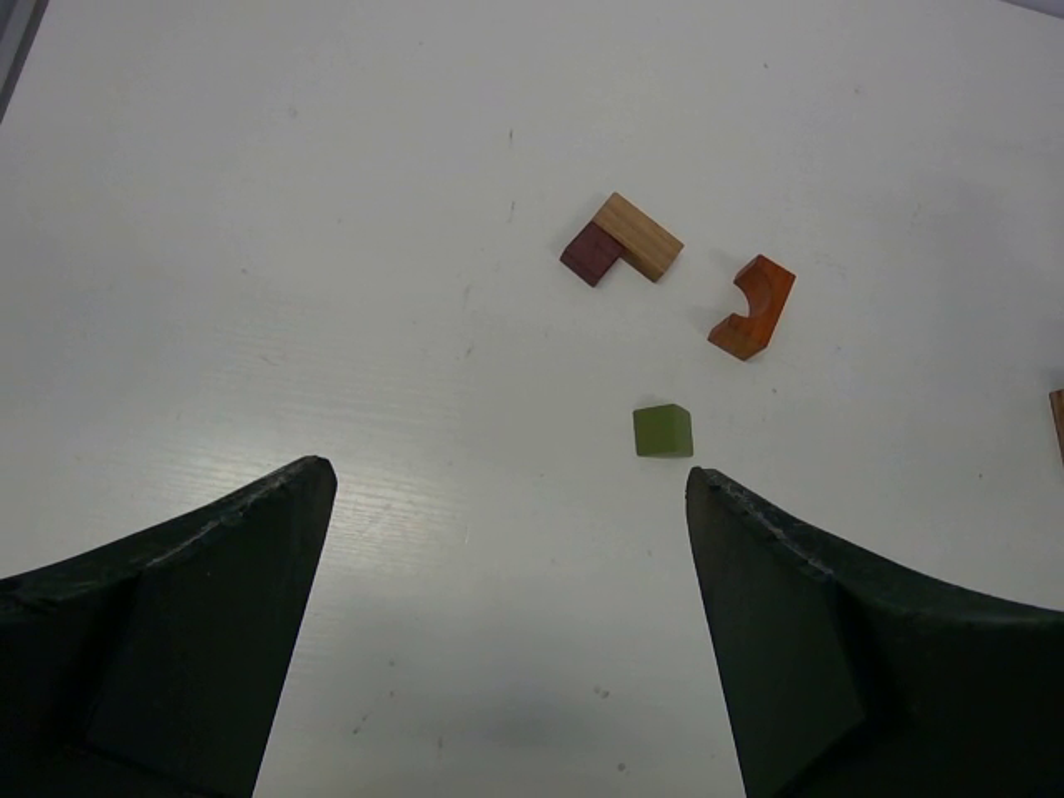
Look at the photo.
will need to grip the green block, how wide is it
I need it in cm. Use a full sentence.
A grasp on the green block requires a jaw opening of about 3.5 centimeters.

How much distance lies between the orange arch @ column 753, row 306 and the green block @ column 660, row 433, point to point (cm)? Use a full sentence.
Taking depth into account, the orange arch and the green block are 11.8 centimeters apart.

How far is the orange arch from where the picture was taken (cm)? Use a full sentence.
The estimated depth of the orange arch from the camera is 44.2 centimeters.

